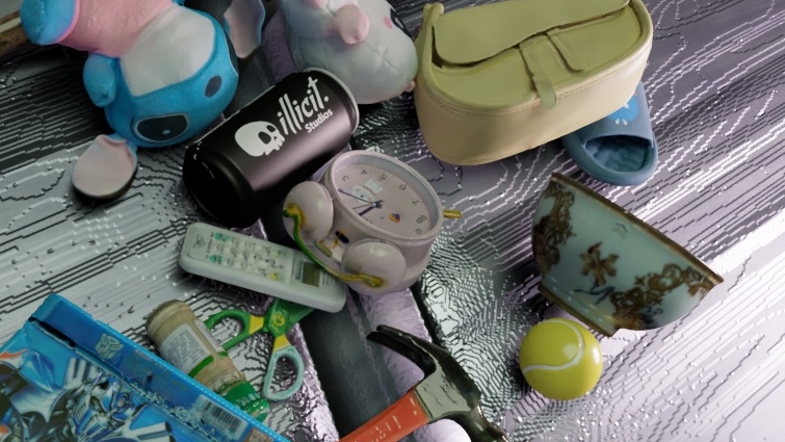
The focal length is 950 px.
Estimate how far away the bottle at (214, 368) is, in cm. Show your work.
Edges: (160, 304), (261, 421)
True size ≈ 11.1 cm
Size in the image = √((261 - 160)² + (421 - 304)²) = 155 px
Depth = focal length · true size / size in the image = 950 · 11.1 / 155 = 68.0 cm
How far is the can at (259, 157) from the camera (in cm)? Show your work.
Edges: (196, 206), (346, 87)
True size ≈ 15.9 cm
Size in the image = √((346 - 196)² + (206 - 87)²) = 191 px
Depth = focal length · true size / size in the image = 950 · 15.9 / 191 = 79.1 cm
